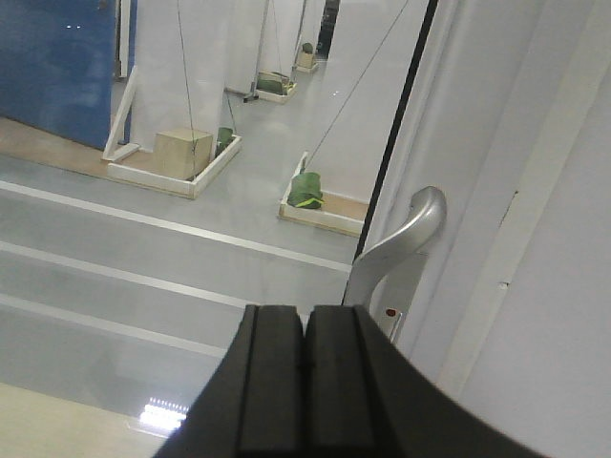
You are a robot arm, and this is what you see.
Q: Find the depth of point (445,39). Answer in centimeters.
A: Approx. 36.3 centimeters
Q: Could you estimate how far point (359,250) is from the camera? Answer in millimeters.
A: Approx. 462 millimeters
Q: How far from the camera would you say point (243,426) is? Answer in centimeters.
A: Approx. 7.5 centimeters
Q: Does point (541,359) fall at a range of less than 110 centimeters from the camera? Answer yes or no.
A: Yes
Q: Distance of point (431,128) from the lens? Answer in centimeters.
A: Approx. 37.9 centimeters
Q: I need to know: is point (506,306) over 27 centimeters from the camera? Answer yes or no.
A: Yes
